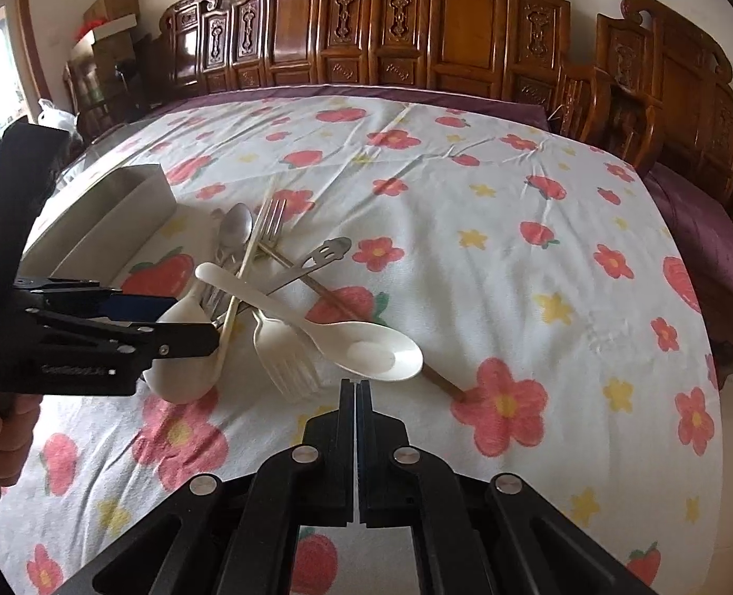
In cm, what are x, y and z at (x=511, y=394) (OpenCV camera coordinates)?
(8.1, 5.3, 16.2)

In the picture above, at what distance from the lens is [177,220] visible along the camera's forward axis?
0.290 meters

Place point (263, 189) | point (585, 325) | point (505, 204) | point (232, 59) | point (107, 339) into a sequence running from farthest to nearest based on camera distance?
point (232, 59), point (263, 189), point (505, 204), point (585, 325), point (107, 339)

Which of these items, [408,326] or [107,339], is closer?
[107,339]

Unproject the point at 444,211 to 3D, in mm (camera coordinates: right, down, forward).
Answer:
(68, -75, 271)

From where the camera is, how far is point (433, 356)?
0.181 meters

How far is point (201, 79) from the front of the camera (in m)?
1.251

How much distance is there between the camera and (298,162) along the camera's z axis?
0.347 m

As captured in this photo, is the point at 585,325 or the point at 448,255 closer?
the point at 585,325

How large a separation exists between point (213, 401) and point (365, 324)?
100mm

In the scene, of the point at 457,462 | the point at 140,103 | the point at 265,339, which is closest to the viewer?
the point at 457,462

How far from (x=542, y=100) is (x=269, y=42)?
1122 millimetres

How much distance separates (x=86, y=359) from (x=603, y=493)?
252mm

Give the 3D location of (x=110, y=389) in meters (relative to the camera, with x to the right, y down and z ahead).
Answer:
(-0.099, 0.035, 0.093)

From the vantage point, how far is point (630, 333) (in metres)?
0.181

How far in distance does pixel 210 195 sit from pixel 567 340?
357 millimetres

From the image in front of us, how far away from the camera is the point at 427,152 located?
1.150ft

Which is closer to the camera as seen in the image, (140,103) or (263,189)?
(263,189)

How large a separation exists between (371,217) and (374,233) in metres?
0.021

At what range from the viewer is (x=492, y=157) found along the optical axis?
345 millimetres

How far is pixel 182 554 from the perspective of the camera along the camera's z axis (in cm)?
3.9

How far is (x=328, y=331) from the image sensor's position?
0.588 feet

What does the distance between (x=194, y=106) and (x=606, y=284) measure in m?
1.600
